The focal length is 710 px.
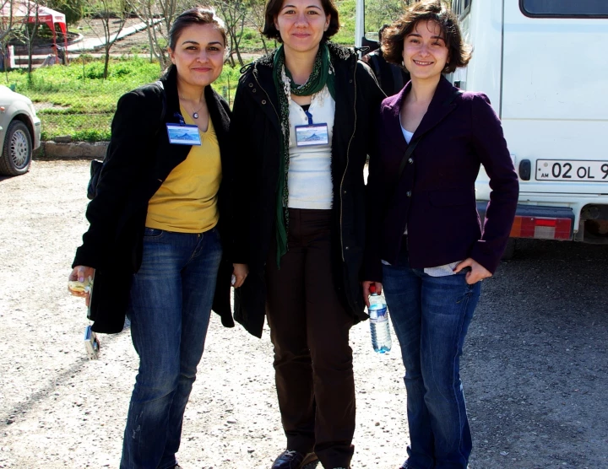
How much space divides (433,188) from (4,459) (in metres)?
2.32

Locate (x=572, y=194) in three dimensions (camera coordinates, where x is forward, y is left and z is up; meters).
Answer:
(4.53, -1.71, 0.26)

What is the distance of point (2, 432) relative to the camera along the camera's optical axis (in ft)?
11.6

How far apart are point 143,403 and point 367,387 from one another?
155 centimetres

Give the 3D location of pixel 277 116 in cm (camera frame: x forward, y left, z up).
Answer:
(280, 10, 46)

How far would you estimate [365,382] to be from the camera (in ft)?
13.2

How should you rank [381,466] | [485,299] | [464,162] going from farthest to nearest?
[485,299]
[381,466]
[464,162]

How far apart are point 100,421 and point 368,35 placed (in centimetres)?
646

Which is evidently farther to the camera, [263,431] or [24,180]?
[24,180]

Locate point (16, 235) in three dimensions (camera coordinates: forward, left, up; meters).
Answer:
(7.04, 2.84, -0.01)

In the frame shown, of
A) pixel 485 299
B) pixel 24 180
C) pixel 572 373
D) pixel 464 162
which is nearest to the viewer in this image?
pixel 464 162

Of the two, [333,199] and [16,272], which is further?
[16,272]

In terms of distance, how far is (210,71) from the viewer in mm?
2811

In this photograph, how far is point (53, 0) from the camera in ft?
105

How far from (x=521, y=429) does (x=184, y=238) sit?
1.91m

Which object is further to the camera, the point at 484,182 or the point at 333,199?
the point at 484,182

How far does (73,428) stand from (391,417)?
1.61m

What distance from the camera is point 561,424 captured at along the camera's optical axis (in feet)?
11.5

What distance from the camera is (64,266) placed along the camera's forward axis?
6.16 meters

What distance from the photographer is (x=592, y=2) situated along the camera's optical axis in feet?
14.4

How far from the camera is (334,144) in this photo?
110 inches

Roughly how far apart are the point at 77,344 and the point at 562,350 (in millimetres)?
3056

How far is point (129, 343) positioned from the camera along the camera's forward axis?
4.59 m
